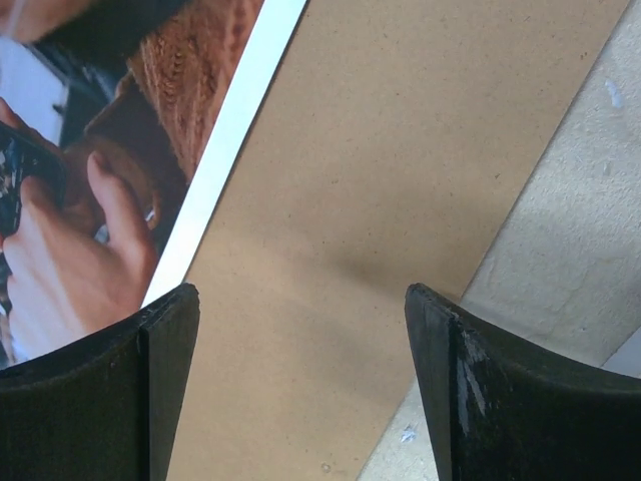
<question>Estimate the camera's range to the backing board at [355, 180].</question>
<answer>6.7 in</answer>
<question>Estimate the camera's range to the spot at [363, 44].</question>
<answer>6.3 in</answer>
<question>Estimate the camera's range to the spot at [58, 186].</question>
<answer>9.2 in</answer>
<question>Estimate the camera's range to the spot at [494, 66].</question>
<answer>5.7 in</answer>
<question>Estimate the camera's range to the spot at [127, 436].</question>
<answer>3.5 in</answer>
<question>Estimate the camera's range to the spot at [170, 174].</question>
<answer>8.0 in</answer>
